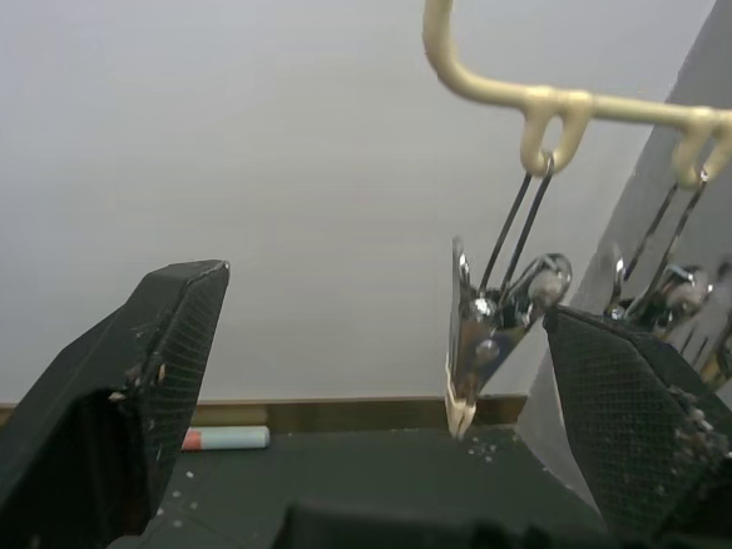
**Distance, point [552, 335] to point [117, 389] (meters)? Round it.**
0.09 m

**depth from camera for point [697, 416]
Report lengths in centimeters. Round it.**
7 cm

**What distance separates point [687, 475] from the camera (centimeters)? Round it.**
6 cm

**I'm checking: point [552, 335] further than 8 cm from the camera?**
Yes

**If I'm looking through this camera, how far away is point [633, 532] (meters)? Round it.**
0.07 m

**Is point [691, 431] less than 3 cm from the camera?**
No

